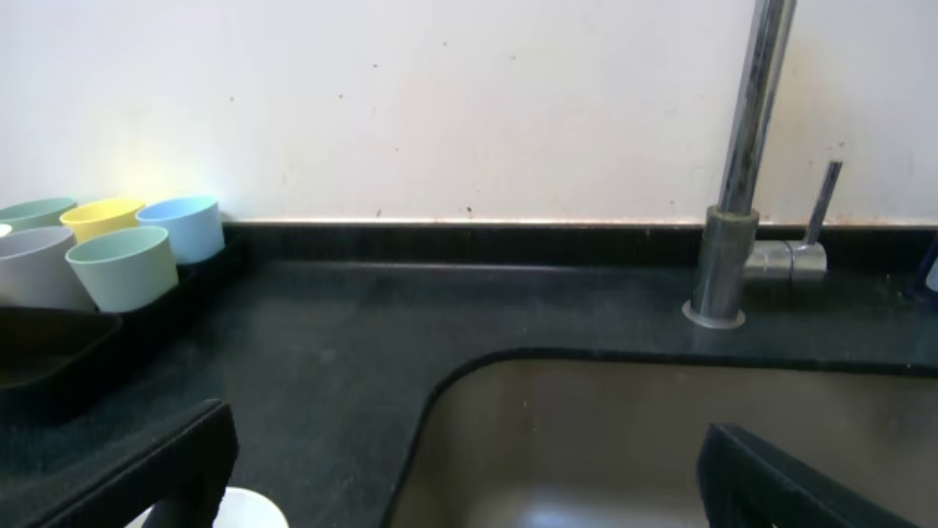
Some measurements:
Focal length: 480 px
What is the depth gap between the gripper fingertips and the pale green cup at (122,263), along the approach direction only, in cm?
Still 26.4 cm.
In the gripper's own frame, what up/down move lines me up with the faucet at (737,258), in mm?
It's 90 mm down.
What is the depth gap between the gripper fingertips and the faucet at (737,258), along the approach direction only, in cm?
Still 26.0 cm.
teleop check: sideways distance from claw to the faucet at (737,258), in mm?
Roughly 202 mm right.
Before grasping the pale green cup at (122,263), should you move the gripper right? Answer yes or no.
no
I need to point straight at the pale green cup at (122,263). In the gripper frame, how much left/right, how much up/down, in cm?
Go 28.2 cm left and 10.1 cm down.
